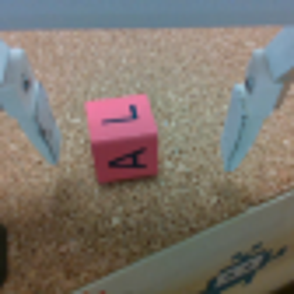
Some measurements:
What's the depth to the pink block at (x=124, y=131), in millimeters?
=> 190 mm
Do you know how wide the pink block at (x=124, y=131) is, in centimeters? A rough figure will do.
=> 3 cm
